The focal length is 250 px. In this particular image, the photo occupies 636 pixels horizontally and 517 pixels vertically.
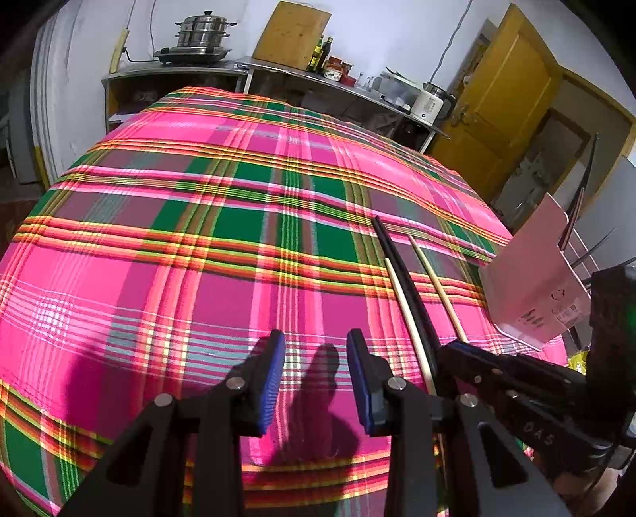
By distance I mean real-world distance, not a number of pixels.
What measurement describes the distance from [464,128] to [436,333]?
1.595m

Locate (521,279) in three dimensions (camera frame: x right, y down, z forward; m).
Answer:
(0.218, 0.006, 0.188)

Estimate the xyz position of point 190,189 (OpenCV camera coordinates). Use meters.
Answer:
(-0.103, -0.070, 0.178)

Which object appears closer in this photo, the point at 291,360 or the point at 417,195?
the point at 291,360

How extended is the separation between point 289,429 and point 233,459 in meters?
0.063

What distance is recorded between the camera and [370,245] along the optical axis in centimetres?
20.9

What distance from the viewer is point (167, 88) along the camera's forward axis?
785mm

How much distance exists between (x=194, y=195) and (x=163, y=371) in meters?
0.139

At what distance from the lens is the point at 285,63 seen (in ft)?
3.271

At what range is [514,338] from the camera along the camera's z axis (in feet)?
0.679

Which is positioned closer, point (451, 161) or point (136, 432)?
point (136, 432)

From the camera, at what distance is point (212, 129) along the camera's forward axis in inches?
10.03

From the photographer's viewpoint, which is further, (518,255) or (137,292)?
(518,255)

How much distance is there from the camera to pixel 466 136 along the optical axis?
3.829 feet

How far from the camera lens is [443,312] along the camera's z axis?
0.188 meters

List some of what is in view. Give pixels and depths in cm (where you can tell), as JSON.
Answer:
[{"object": "black chopsticks", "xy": [401, 274], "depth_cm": 19.7}, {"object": "pink utensil holder", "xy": [532, 278]}, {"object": "yellow door", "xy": [508, 103]}, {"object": "counter", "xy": [278, 67]}]

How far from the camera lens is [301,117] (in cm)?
38.6

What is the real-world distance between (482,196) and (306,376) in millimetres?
2182
